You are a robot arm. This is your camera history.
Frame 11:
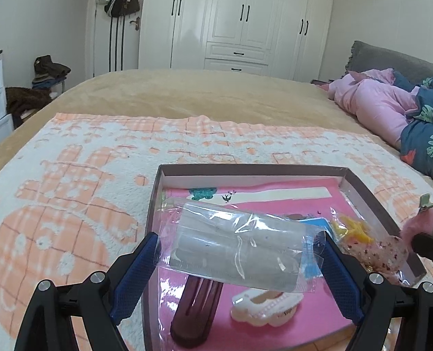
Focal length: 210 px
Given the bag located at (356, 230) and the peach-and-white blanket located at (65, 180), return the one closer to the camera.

the bag

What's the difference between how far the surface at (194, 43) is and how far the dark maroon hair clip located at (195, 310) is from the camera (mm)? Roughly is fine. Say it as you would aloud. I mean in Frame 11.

one thousand nine hundred sixty-eight millimetres

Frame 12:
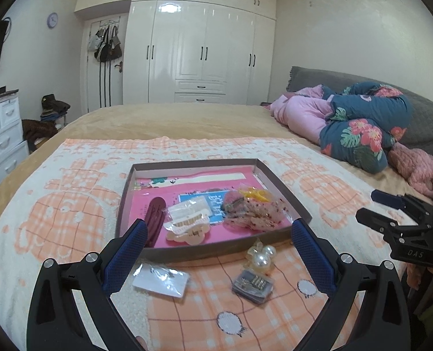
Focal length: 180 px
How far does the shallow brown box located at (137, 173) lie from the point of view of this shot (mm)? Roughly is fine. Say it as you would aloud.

three hundred seventy-one millimetres

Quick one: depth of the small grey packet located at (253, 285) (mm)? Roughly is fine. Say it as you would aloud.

one hundred seventy-six millimetres

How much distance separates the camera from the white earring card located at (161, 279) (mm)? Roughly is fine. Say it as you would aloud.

one hundred seventy-eight millimetres

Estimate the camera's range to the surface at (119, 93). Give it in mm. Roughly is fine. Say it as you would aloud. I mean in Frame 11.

seven hundred seventeen millimetres

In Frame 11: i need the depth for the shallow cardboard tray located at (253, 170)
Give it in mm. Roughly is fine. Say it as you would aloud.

two hundred ninety-two millimetres

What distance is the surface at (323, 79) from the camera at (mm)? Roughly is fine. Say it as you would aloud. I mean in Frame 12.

one thousand four hundred forty-four millimetres

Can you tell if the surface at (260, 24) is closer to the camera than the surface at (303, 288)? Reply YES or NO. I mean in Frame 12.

NO

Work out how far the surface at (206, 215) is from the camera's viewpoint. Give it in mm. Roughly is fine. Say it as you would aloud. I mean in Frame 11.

one hundred fourteen millimetres

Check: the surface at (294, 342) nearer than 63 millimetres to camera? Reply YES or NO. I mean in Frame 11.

NO

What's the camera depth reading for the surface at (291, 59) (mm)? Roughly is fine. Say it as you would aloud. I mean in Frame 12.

two thousand fifty-four millimetres

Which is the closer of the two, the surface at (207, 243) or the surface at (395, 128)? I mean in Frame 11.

the surface at (207, 243)

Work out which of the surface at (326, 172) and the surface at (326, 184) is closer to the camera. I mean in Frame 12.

the surface at (326, 184)

